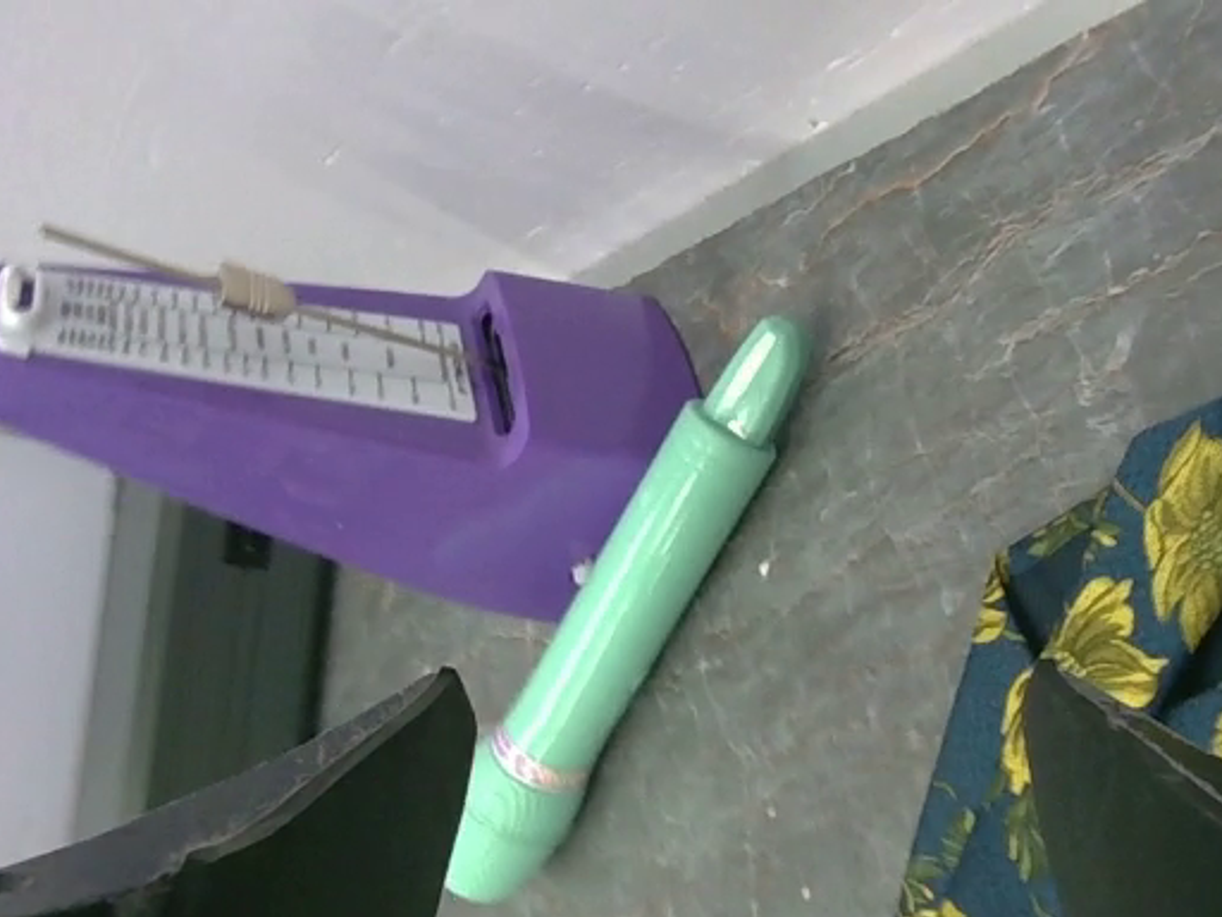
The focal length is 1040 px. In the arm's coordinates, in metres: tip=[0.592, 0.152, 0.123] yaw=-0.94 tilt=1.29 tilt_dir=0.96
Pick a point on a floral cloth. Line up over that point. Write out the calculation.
Floral cloth: at (1122, 598)
Spot straight below the gripper: (1130, 741)
Offset right in the picture ≈ 0.010 m
Offset up in the picture ≈ 0.027 m
Picture right, in the arm's axes = (cos(yaw), sin(yaw)) = (cos(-0.94), sin(-0.94)) = (0.590, -0.808)
Picture up, in the arm's axes = (-sin(yaw), cos(yaw)) = (0.808, 0.590)
Move = offset right * picture right + offset up * picture up = 0.010 * (0.590, -0.808) + 0.027 * (0.808, 0.590) = (0.028, 0.008) m
Goal = tip + move = (0.592, 0.152) + (0.028, 0.008) = (0.620, 0.160) m
Distance to move = sqrt(0.028^2 + 0.008^2) = 0.029 m
Lined up already (within 0.02 m)? 0.029 >= 0.02, so no
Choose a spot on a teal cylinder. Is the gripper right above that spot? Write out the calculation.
Teal cylinder: at (540, 753)
Spot straight below the gripper: (1130, 741)
Offset right in the picture ≈ -0.200 m
Offset up in the picture ≈ 0.008 m
Picture right, in the arm's axes = (cos(yaw), sin(yaw)) = (cos(-0.94), sin(-0.94)) = (0.590, -0.808)
Picture up, in the arm's axes = (-sin(yaw), cos(yaw)) = (0.808, 0.590)
Move = offset right * picture right + offset up * picture up = -0.200 * (0.590, -0.808) + 0.008 * (0.808, 0.590) = (-0.112, 0.166) m
Goal = tip + move = (0.592, 0.152) + (-0.112, 0.166) = (0.480, 0.318) m
Distance to move = sqrt((-0.112)^2 + 0.166^2) = 0.200 m
Lined up (within 0.02 m)? 0.200 >= 0.02, so no
